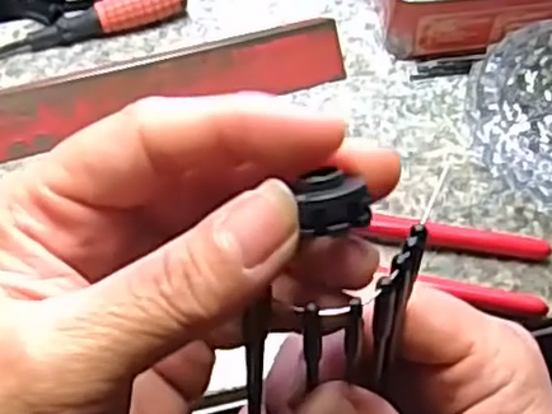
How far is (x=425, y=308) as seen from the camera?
0.21 m

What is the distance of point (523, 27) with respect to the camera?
18.46 inches

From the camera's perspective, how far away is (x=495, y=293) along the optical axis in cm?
40.8

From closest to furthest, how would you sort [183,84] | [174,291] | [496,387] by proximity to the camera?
[174,291] < [496,387] < [183,84]

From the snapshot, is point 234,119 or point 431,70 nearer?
point 234,119

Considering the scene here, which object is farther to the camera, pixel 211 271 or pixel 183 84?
pixel 183 84

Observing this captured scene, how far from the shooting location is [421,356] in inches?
8.36

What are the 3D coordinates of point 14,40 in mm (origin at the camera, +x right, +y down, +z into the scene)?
(-161, -103, 503)

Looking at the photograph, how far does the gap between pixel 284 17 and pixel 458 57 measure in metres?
0.11

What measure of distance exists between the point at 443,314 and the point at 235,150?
80mm

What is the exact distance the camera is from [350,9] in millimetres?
510

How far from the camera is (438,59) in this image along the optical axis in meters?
0.48

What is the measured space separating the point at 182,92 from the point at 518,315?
0.725ft

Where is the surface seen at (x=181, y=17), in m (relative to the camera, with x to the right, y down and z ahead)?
(-0.060, -0.120, 0.511)

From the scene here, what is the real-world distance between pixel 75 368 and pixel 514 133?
0.35 m

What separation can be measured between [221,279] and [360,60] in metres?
0.35

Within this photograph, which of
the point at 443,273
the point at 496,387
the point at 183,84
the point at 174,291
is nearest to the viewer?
the point at 174,291

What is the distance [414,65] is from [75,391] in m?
0.38

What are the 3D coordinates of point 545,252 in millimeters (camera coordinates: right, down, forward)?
(140, 24, 415)

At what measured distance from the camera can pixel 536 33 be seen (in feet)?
1.53

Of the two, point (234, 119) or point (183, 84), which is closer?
point (234, 119)

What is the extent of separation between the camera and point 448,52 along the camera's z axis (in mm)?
477

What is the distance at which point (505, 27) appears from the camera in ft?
1.54
